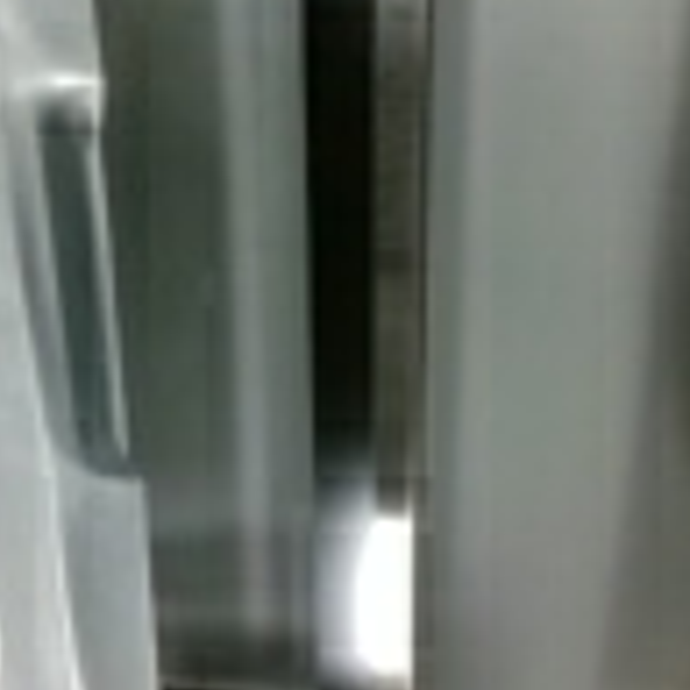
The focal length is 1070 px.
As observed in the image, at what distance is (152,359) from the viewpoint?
32.4 cm

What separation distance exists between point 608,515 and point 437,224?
115 millimetres

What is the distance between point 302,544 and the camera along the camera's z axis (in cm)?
34.0

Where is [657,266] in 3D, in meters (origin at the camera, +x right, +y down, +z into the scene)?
(0.094, -0.024, 0.323)

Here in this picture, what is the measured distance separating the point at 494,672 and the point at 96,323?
20.5cm

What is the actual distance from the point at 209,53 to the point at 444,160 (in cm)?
7.5

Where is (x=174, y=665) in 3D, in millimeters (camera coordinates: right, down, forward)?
(-56, 105, 356)

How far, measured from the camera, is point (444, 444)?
350 mm

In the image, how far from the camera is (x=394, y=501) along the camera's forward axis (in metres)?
0.300

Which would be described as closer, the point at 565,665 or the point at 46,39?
the point at 46,39

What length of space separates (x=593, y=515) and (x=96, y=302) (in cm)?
18.5

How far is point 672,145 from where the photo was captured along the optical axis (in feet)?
1.016

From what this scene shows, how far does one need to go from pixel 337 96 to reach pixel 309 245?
38 mm

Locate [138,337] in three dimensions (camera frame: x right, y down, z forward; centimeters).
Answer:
(-6.1, -0.2, 32.1)

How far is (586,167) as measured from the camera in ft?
1.029

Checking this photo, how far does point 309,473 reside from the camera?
331mm

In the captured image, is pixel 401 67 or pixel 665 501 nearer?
pixel 401 67

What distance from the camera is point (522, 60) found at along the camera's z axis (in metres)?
0.305

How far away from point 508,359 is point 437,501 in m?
0.056

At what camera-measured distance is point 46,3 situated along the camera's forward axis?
237 millimetres

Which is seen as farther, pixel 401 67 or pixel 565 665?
pixel 565 665
